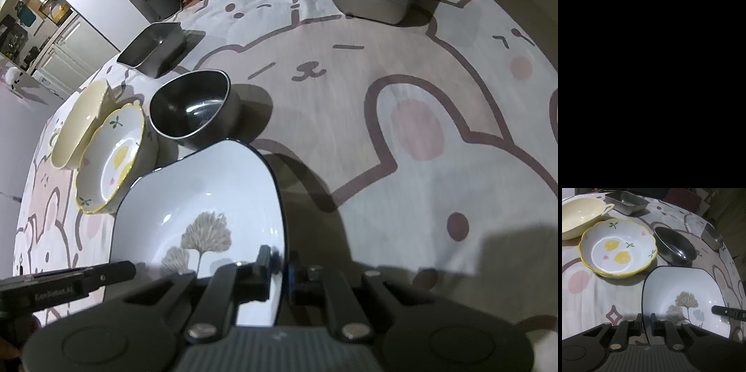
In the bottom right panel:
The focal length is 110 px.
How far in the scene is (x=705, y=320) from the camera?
196mm

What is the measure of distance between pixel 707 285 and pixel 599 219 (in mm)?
295

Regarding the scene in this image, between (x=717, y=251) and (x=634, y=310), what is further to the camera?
(x=717, y=251)

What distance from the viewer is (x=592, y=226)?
0.200m

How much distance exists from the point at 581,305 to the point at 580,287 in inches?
1.40

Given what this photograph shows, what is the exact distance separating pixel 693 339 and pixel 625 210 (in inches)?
14.20

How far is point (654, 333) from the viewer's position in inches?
3.93

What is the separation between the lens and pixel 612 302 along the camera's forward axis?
7.06 inches

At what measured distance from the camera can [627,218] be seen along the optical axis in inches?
11.46

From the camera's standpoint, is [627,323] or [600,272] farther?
[600,272]

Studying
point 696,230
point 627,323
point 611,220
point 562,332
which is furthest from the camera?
point 696,230

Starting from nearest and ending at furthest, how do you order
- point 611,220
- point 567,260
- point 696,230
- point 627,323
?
point 627,323 → point 567,260 → point 611,220 → point 696,230

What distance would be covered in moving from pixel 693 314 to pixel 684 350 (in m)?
0.157

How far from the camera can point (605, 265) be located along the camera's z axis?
19.6cm

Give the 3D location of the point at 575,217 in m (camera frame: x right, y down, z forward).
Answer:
(-0.244, -0.215, 0.224)

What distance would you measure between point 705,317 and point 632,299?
0.527ft

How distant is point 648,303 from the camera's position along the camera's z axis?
0.163 meters

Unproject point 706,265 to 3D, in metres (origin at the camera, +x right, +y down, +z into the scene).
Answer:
(0.177, -0.051, 0.323)

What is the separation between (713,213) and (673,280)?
3.307 metres

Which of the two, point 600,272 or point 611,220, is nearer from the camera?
point 600,272

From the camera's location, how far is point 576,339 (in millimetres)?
54

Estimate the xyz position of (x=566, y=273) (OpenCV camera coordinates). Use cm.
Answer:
(-18.1, -2.0, 16.3)

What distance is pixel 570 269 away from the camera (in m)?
0.169
